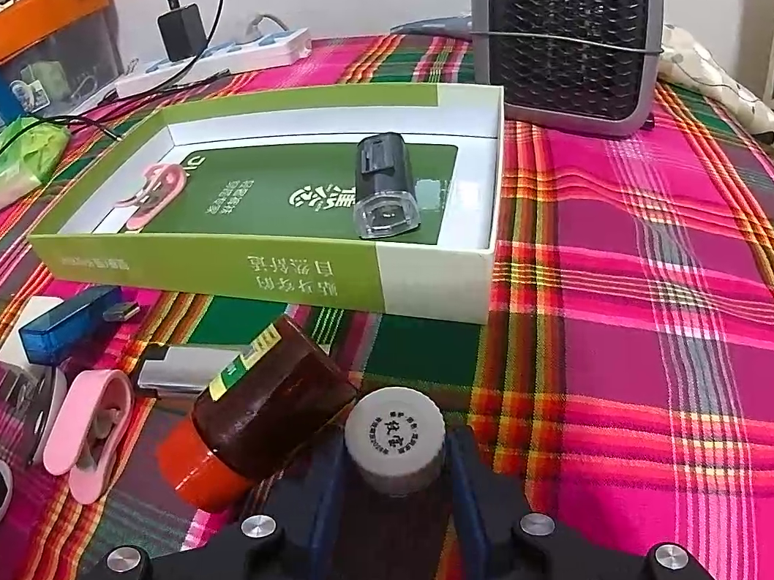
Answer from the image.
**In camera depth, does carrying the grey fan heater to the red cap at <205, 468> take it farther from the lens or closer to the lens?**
closer

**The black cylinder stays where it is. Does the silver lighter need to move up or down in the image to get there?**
up

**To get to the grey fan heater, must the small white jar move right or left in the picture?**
right

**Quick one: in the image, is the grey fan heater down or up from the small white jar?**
up

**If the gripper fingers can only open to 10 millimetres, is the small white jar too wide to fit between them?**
Yes

